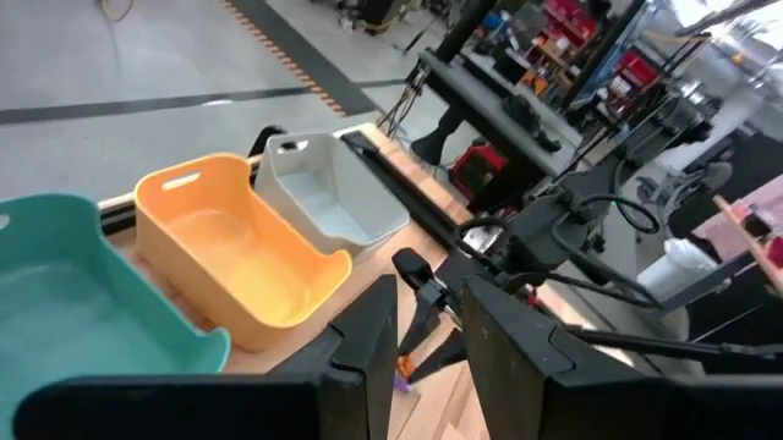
what correction lines the end effector up with the teal bin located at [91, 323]? horizontal and vertical
I need it in millimeters. Roughly is fine.
Just 270 millimetres to the left and 138 millimetres down.
How far past the fingertips, in the pointing direction, is the teal bin? I need it in millimeters. Roughly is fine.
188 millimetres more.
